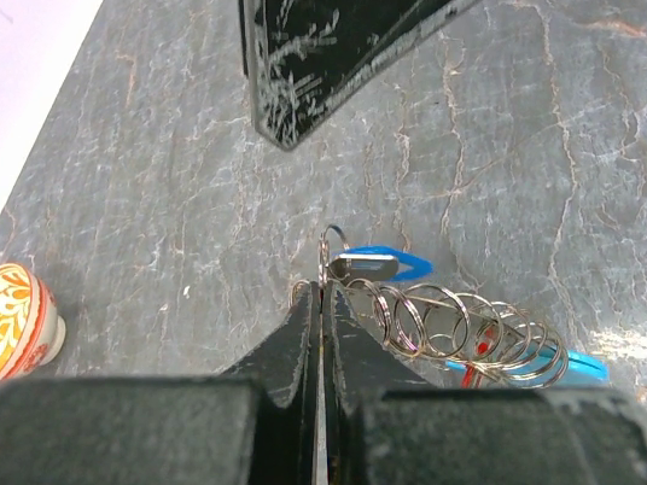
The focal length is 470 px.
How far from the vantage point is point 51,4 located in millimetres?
664

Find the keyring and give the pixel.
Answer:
(442, 323)

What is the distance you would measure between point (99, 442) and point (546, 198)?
11.96 inches

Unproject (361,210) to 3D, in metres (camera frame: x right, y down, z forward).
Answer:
(0.028, -0.024, 0.349)

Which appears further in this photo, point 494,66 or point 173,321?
point 173,321

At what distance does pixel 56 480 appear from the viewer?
0.03 m

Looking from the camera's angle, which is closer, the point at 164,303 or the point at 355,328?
the point at 355,328

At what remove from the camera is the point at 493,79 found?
33.9 cm

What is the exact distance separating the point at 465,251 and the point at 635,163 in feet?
0.36

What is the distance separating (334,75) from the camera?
10.8 cm

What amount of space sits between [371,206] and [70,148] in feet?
1.37

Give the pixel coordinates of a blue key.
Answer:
(385, 262)

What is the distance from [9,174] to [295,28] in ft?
2.14

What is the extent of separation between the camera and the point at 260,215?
39.2cm

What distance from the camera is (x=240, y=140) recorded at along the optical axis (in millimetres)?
437

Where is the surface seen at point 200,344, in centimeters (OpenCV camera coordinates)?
(-9.5, 7.9, 37.0)

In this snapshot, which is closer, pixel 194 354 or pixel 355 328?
pixel 355 328

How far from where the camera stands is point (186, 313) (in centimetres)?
38.8

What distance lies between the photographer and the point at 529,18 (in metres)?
0.34
